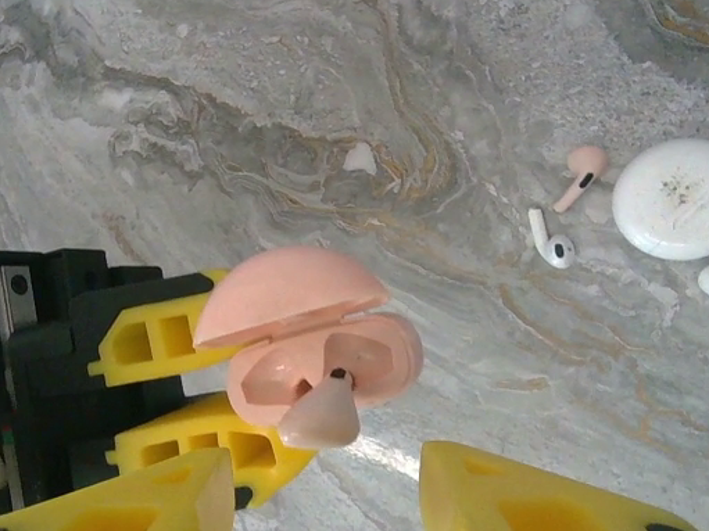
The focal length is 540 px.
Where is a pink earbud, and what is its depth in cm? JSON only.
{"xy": [583, 171], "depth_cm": 23.9}
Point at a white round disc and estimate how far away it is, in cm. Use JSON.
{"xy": [684, 198], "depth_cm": 21.2}
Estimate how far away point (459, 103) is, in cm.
28.1
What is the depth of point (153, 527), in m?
0.065
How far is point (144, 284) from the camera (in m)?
0.144
